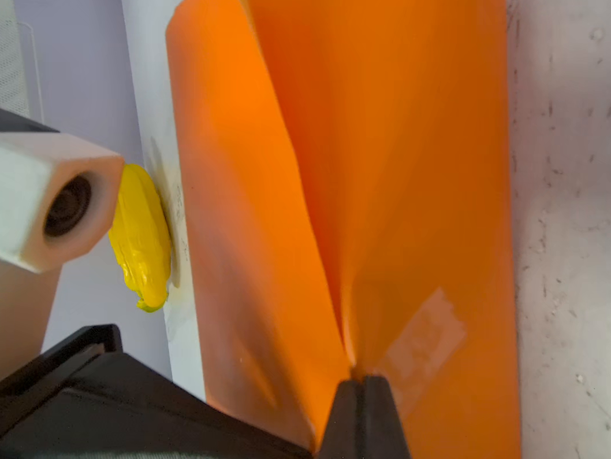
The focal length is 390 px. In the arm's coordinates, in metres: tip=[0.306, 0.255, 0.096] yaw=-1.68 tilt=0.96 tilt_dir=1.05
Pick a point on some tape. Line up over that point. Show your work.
Tape: at (424, 339)
Where the gripper would land: (421, 361)
Gap right in the picture ~ 0.000 m
Gap up in the picture ~ 0.006 m
Picture right, in the arm's axes = (cos(yaw), sin(yaw)) = (cos(-1.68), sin(-1.68)) = (-0.109, -0.994)
Picture up, in the arm's axes = (-sin(yaw), cos(yaw)) = (0.994, -0.109)
Move = gap right * picture right + gap up * picture up = 0.000 * (-0.109, -0.994) + 0.006 * (0.994, -0.109) = (0.006, -0.001) m
Target = tip + move = (0.306, 0.255) + (0.006, -0.001) = (0.312, 0.254) m
Length of the move = sqrt(0.006**2 + (-0.001)**2) = 0.006 m
Lined up before the move (within 0.02 m)? 0.006 < 0.02, so yes
